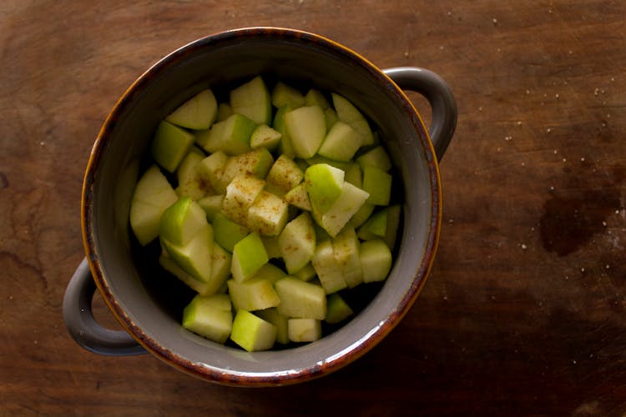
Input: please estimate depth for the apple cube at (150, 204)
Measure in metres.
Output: Roughly 0.553 metres
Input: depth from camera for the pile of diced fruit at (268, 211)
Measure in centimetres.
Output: Roughly 53.9 centimetres
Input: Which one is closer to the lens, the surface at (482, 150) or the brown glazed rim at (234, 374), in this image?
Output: The brown glazed rim at (234, 374)
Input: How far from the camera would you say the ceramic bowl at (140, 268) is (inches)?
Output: Roughly 21.9 inches
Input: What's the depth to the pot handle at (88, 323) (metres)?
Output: Roughly 0.525 metres
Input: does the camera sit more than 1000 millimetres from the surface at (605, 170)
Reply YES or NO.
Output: NO
